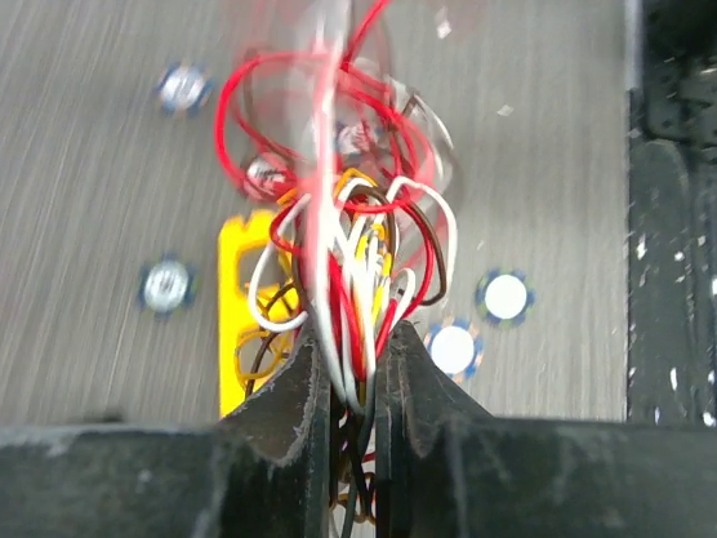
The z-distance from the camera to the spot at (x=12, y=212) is 37.6 centimetres.
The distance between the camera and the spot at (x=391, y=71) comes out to 42.4 centimetres.
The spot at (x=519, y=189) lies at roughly 40.3 centimetres from the camera.
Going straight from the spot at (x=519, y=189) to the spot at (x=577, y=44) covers 14.3 centimetres.
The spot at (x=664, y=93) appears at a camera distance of 42.3 centimetres.
